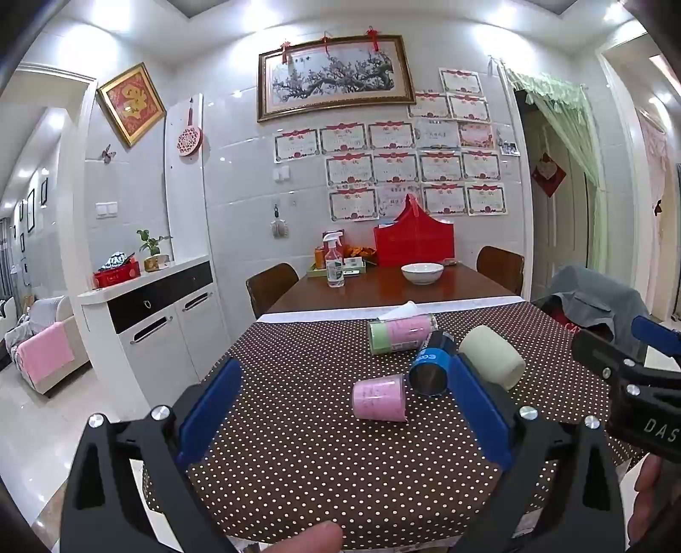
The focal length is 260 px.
How far into the scene is the spot at 425,153, counting from the camera?
A) 4.5 ft B) 9.5 ft
A)
How far into the scene is the spot at 470,219, counting from the camera?
A) 2.2 ft B) 4.7 ft C) 1.0 ft
B)
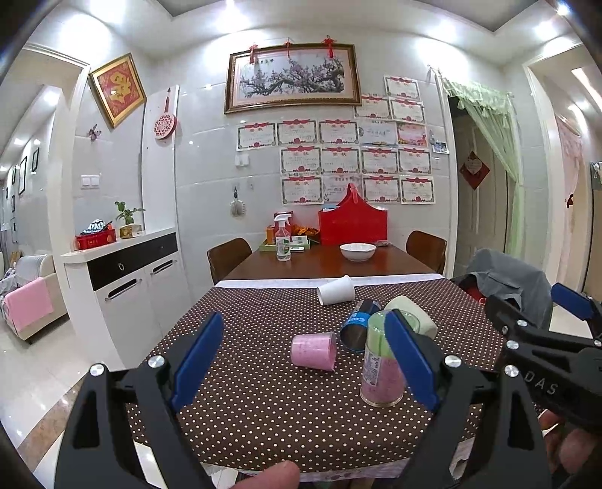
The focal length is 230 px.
How far into the scene is the spot at 314,96, counting from the camera?
A) 4.5 ft B) 6.3 ft C) 3.2 ft D) 9.0 ft
A)
How far into the scene is the spot at 181,123, counting from the camera?
A) 4.7 ft B) 2.2 ft C) 0.5 ft D) 1.1 ft
A)
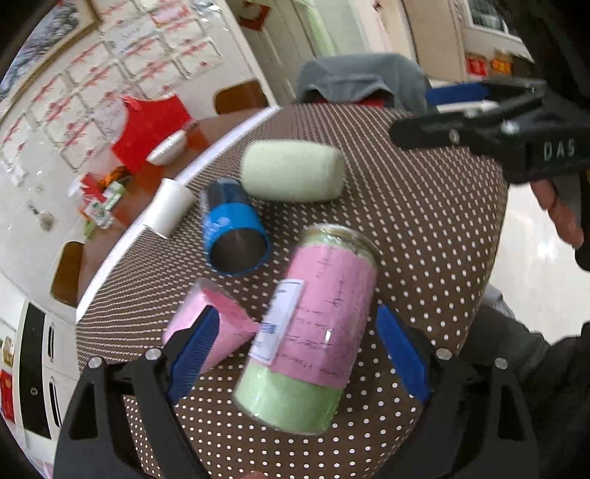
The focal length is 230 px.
How far into the scene is the spot at 385,265, counting from the camera?
A) 0.6 ft B) 0.3 ft
A)
How far into the scene is the spot at 158,141, counting from the camera?
A) 10.1 ft B) 5.4 ft C) 19.1 ft D) 2.8 ft
D)
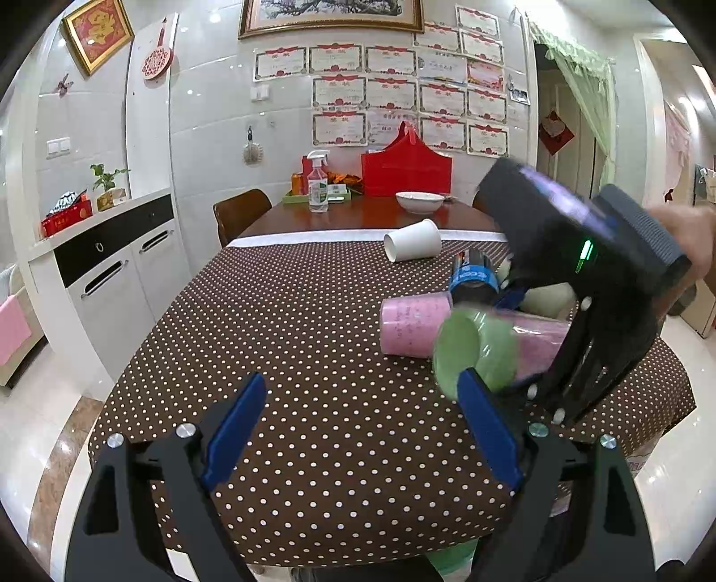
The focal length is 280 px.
How far into the scene is the spot at 460,73, counting from the camera?
A) 5.9 ft B) 3.4 ft C) 10.3 ft
B)
How far into the scene is the spot at 367,426, counting from the camera?
A) 0.3 ft B) 0.7 ft
B)
